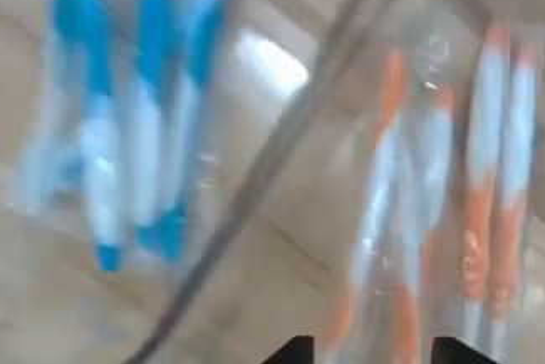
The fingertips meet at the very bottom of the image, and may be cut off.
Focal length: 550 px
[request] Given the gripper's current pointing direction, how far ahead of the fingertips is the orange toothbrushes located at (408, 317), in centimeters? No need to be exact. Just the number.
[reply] 13
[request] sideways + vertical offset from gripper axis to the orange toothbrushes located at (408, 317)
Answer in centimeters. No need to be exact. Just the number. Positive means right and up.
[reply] [3, -6]
